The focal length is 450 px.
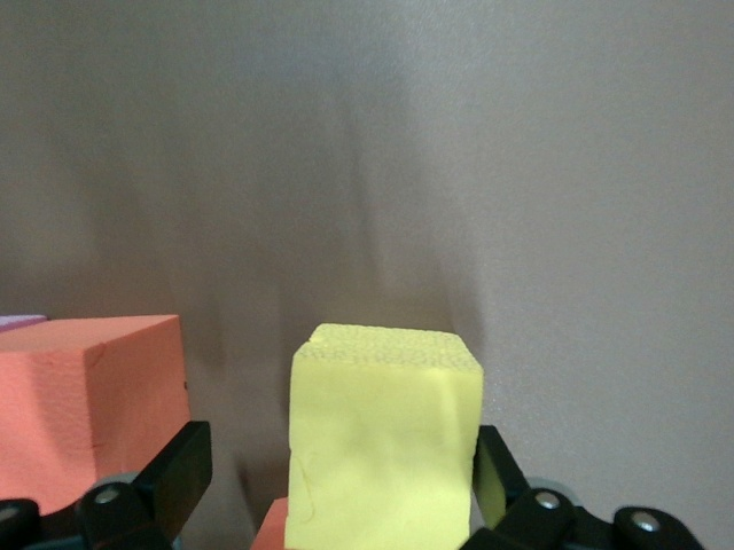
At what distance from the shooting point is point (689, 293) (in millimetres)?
183

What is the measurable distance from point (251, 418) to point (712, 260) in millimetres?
207

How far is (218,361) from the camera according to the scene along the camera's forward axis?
0.638ft

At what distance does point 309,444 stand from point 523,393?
0.102 meters

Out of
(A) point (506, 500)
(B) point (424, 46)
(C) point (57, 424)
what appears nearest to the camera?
(A) point (506, 500)

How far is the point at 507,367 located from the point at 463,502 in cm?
7.0

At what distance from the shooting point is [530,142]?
0.592 ft

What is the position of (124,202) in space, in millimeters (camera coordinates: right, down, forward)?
(-106, -33, 190)

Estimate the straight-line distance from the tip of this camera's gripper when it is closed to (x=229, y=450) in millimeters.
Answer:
65

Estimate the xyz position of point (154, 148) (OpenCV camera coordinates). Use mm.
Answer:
(-92, -56, 187)

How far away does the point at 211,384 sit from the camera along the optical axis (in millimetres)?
196

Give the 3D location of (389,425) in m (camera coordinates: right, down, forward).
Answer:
(0.006, 0.043, 0.131)

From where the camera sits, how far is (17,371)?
0.434 ft

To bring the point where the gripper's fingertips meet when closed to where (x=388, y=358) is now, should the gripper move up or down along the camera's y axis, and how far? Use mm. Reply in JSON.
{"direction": "up", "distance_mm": 38}

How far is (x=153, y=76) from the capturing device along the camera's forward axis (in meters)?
0.184

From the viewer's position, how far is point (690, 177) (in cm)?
17.9

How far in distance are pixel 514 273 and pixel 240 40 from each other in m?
0.149

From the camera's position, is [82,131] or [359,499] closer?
[359,499]

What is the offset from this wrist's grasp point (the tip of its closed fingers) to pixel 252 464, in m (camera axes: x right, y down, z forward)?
(-0.043, 0.021, 0.034)

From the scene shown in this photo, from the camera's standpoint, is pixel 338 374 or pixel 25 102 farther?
pixel 25 102

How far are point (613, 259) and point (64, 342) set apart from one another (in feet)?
0.679

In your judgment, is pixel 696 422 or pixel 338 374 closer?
pixel 338 374

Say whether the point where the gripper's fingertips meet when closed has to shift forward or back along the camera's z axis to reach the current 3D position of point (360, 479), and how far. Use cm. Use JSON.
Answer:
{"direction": "back", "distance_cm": 3.1}

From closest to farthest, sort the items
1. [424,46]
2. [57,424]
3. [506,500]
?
[506,500], [57,424], [424,46]

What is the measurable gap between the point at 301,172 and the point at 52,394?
117 mm

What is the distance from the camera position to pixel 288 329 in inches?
7.56

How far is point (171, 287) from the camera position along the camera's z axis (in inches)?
7.58
